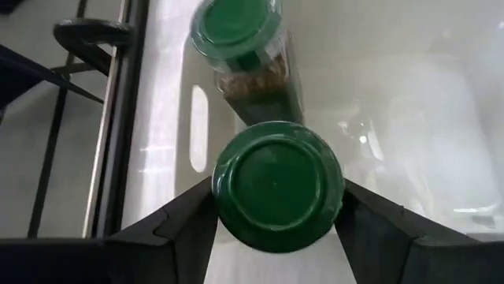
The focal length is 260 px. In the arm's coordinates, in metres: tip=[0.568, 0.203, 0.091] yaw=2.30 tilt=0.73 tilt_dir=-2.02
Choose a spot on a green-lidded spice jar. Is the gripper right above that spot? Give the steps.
Green-lidded spice jar: pixel (277, 185)
Spot straight below the gripper: (277, 188)
Error right in the picture: about 0.007 m
Error up in the picture: about -0.004 m
Picture right, in the arm's axes = (cos(yaw), sin(yaw)) = (cos(2.30), sin(2.30)) = (-0.666, 0.746)
Picture up, in the arm's axes = (-sin(yaw), cos(yaw)) = (-0.746, -0.666)
Move = error right * picture right + error up * picture up = 0.007 * (-0.666, 0.746) + (-0.004) * (-0.746, -0.666) = (-0.002, 0.008) m
Target = tip + move = (0.568, 0.203) + (-0.002, 0.008) = (0.566, 0.211) m
Distance to move = sqrt((-0.002)^2 + 0.008^2) = 0.008 m
Lined up (within 0.02 m)? 0.008 < 0.02, so yes
